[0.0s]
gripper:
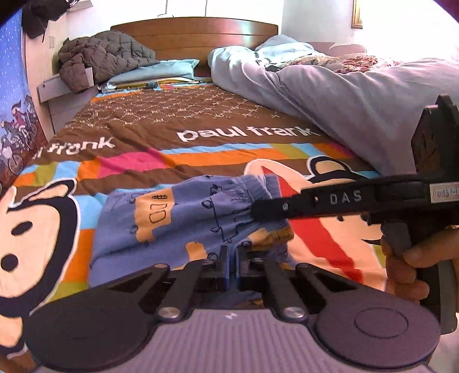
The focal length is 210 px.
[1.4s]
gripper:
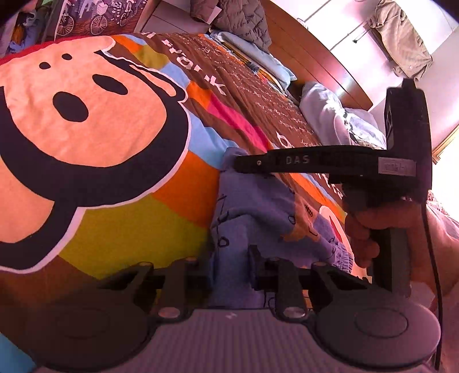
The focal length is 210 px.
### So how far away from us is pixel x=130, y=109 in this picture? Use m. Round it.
0.19 metres

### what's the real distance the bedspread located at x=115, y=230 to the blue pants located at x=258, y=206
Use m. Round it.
0.11 metres

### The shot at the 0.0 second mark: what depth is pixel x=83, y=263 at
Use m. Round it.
0.21 metres

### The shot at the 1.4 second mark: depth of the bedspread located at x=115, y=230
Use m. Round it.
0.12 metres

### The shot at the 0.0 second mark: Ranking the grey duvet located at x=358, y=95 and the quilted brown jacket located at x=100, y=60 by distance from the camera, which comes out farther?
the quilted brown jacket

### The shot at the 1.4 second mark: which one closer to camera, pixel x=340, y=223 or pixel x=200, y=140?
pixel x=200, y=140

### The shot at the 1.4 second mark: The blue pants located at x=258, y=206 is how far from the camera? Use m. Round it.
0.16 metres

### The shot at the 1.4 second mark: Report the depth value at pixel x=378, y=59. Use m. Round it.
1.34 metres

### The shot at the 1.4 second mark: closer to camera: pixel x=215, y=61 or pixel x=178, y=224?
pixel x=178, y=224

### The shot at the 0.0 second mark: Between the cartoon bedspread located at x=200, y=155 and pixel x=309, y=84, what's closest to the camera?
the cartoon bedspread located at x=200, y=155

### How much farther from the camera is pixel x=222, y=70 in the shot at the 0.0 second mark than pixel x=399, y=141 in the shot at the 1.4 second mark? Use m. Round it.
0.97 metres

